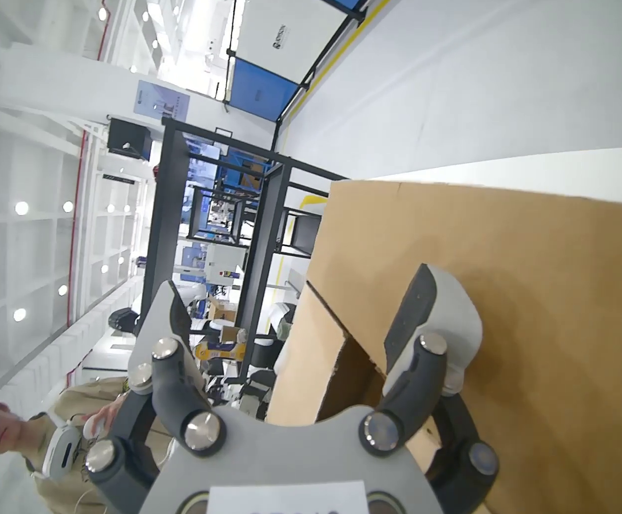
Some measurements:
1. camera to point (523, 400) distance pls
8.4 centimetres
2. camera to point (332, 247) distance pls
24.3 centimetres
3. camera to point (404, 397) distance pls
6.2 centimetres
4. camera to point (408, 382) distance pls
6.5 centimetres
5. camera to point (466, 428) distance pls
7.1 centimetres
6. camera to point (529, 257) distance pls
8.6 centimetres
